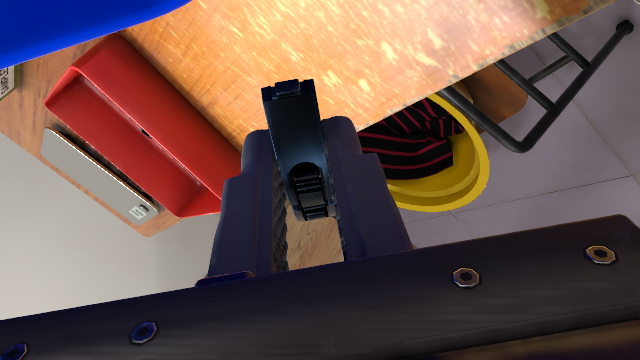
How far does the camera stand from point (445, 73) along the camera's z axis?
1.011 ft

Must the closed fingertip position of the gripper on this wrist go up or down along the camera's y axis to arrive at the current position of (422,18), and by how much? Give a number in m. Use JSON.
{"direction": "up", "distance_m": 0.088}

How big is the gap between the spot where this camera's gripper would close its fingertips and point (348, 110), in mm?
226

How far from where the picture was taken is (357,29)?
0.31 meters

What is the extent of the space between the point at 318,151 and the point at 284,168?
0.01 meters

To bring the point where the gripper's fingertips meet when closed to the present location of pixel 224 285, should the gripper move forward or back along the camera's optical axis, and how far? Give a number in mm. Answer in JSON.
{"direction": "back", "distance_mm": 86}

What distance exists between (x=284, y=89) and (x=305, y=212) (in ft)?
0.27

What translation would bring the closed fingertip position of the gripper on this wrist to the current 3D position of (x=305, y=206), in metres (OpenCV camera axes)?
(0.001, 0.022, 0.014)

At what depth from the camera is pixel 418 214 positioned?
177.9cm

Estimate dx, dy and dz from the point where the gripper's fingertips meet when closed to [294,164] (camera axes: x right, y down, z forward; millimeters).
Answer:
(-2, 6, -16)

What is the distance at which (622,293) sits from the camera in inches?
2.52

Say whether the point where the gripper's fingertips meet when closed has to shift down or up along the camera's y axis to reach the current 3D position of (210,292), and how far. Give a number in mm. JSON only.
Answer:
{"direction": "down", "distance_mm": 30}

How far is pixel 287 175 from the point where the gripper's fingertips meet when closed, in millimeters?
16

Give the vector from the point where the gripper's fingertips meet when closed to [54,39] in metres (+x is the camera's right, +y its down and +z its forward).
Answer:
(-0.135, -0.063, 0.082)

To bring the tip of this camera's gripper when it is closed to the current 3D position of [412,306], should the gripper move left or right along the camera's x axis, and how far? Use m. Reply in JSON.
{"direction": "right", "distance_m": 0.020}

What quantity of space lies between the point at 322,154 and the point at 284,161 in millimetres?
12

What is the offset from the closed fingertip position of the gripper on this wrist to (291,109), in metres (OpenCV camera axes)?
(-0.002, -0.010, -0.026)

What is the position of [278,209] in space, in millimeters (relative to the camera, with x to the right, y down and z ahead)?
(-11, 8, 125)

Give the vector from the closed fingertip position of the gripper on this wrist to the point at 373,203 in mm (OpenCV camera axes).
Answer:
(19, 17, -52)

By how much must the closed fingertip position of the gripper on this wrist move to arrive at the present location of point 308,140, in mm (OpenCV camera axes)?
(3, -1, -21)
